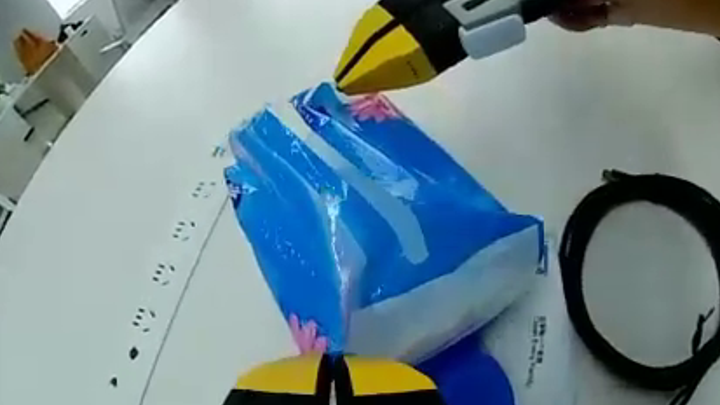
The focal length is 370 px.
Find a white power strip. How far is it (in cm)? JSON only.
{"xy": [171, 264], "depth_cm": 28.2}
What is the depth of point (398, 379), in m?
0.084
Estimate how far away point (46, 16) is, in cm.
304.7
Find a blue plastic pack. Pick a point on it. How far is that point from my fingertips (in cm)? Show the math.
Where the fingertips would meet: at (333, 327), depth ≈ 12.4 cm
Blue plastic pack: at (386, 250), depth ≈ 11.4 cm
Forward = object depth − fingertip depth = 11.4 − 12.4 = -1.0 cm
Right of the fingertips ≈ 1.7 cm
Down from the fingertips ≈ -3.0 cm
Straight-line distance = √(forward² + right² + down²) = √((-1.0)² + 1.7² + (-3.0)²) = 3.6 cm
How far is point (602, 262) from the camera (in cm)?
16.5
